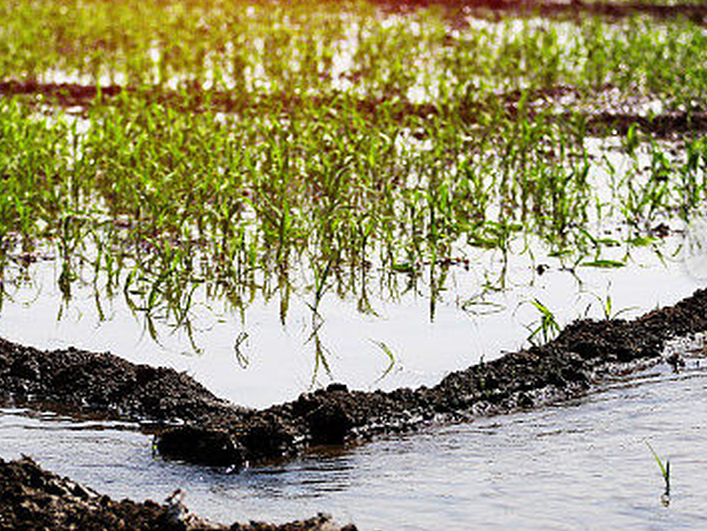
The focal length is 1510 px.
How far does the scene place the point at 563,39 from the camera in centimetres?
1356

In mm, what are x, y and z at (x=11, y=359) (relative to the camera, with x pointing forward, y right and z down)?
(5448, -1241, 341)

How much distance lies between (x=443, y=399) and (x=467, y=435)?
25 cm

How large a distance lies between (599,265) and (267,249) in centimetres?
151

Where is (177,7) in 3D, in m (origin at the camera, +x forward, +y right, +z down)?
(15.32, -1.80, -2.64)

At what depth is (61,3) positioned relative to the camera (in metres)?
16.0

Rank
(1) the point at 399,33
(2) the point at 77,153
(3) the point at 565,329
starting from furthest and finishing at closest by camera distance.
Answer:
(1) the point at 399,33 → (2) the point at 77,153 → (3) the point at 565,329

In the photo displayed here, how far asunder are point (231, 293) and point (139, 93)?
3.88m

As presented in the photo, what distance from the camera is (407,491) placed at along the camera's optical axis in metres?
4.35

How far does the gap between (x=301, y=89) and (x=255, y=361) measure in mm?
4827

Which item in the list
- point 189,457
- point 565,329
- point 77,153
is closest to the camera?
point 189,457

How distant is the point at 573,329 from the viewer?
18.8 feet

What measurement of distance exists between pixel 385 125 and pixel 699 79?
289cm

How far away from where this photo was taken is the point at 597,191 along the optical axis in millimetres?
8357

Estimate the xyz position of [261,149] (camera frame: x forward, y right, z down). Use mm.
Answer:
(8235, -504, -636)

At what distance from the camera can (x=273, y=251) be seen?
7.04 metres

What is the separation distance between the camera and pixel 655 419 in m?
4.94

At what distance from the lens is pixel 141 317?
631 cm

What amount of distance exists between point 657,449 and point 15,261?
3.57 metres

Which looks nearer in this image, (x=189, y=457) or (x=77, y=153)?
(x=189, y=457)

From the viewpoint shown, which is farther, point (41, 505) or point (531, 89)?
point (531, 89)

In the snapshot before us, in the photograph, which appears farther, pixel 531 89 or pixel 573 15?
pixel 573 15

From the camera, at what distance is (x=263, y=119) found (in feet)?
30.5
